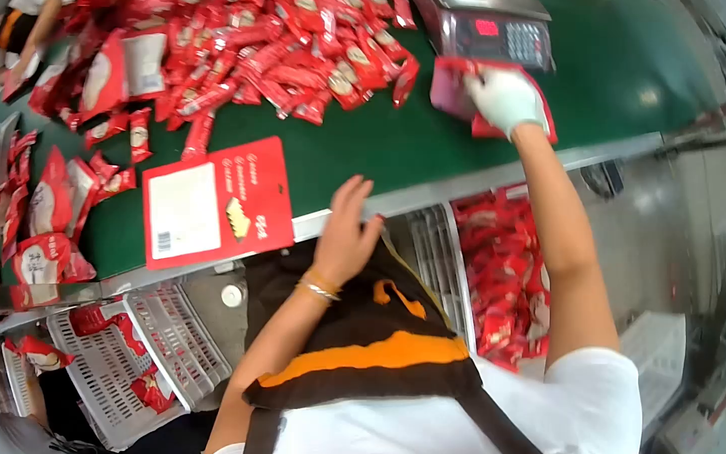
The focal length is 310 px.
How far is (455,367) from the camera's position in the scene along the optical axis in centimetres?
24.3

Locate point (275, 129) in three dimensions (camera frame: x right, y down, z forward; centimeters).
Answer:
(-16.2, -18.6, 54.7)

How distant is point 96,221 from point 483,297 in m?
0.958

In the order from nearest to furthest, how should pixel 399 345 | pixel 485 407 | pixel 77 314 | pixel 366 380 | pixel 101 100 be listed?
1. pixel 485 407
2. pixel 366 380
3. pixel 399 345
4. pixel 101 100
5. pixel 77 314

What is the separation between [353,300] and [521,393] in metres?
0.345

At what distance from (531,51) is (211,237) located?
0.805 m

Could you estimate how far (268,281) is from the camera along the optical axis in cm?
59.1

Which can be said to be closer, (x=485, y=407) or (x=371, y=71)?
(x=485, y=407)

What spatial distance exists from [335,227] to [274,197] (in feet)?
0.497

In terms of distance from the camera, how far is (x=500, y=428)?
18.0 cm

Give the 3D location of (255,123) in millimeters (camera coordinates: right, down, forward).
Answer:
(-204, -202, 547)

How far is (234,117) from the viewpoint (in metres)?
0.544

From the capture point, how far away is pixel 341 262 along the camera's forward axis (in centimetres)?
42.2

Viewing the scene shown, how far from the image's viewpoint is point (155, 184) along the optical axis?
503mm

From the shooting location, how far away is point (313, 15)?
0.444 metres

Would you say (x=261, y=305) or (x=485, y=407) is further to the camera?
(x=261, y=305)

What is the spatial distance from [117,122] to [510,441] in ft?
2.705

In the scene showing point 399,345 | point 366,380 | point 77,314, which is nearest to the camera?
point 366,380

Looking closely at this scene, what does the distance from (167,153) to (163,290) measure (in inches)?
25.68

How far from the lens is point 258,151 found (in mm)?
527

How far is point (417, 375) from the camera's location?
24.3cm

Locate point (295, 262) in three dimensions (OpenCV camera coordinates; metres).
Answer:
(-0.132, 0.069, 0.591)
